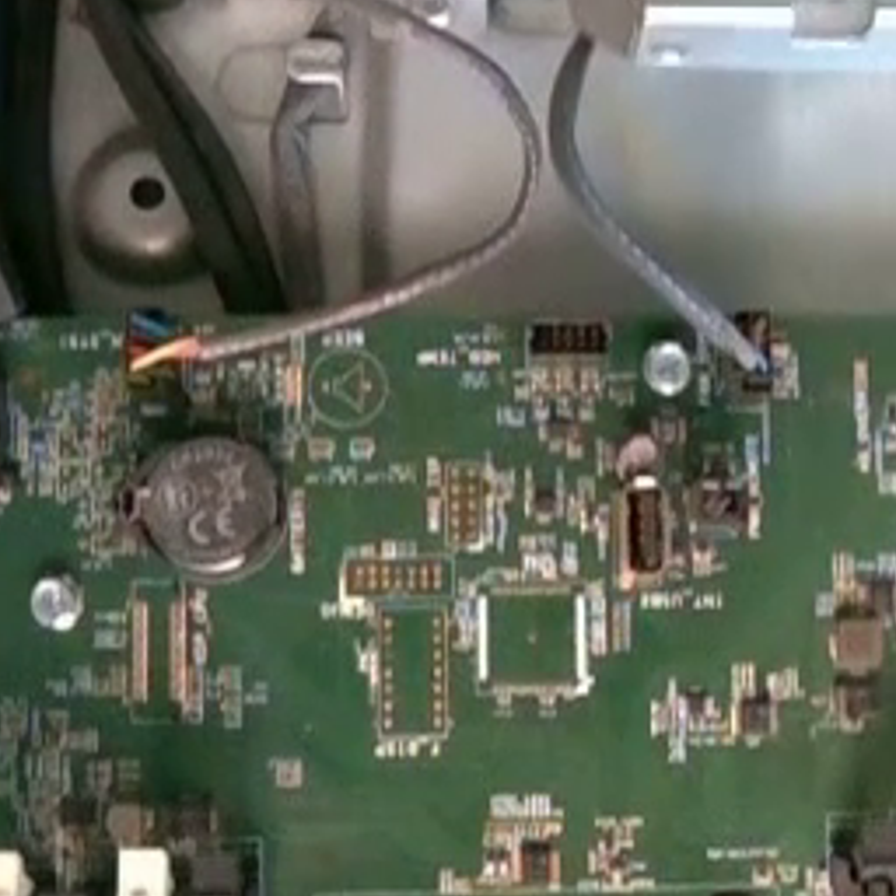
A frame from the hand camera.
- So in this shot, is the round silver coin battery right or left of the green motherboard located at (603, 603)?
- left
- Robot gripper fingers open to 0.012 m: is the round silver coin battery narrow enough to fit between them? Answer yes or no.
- no
